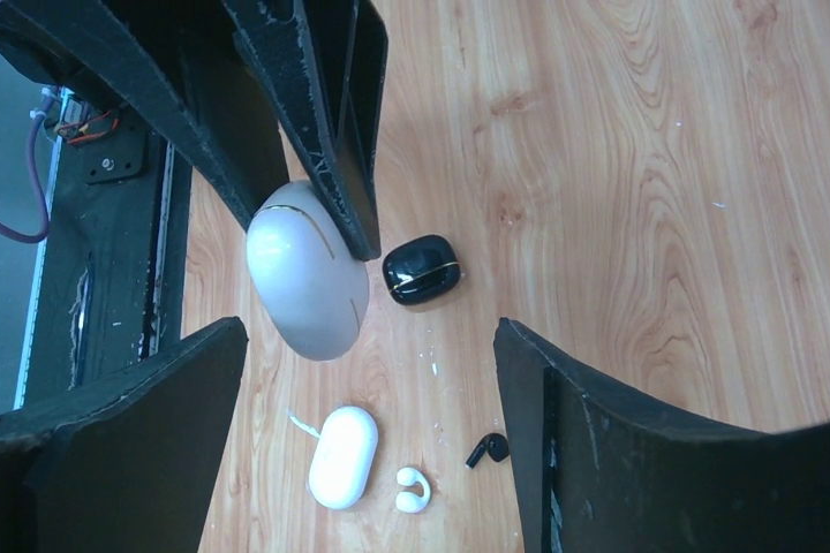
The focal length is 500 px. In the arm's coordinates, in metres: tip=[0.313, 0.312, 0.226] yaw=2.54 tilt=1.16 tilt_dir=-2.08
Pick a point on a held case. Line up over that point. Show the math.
Held case: at (306, 272)
Spot straight below the gripper: (363, 333)
Error right in the image ≈ -0.010 m
Error up in the image ≈ 0.013 m
Image right, in the arm's axes = (cos(yaw), sin(yaw)) = (cos(2.54), sin(2.54)) = (-0.824, 0.566)
Image up, in the arm's axes = (-sin(yaw), cos(yaw)) = (-0.566, -0.824)
Move = error right × image right + error up × image up = -0.010 × (-0.824, 0.566) + 0.013 × (-0.566, -0.824) = (0.001, -0.016) m
Target = tip + move = (0.313, 0.312) + (0.001, -0.016) = (0.314, 0.296) m
Length of the move = √(0.001² + (-0.016)²) = 0.016 m
Already lined up (within 0.02 m)? 0.016 < 0.02, so yes
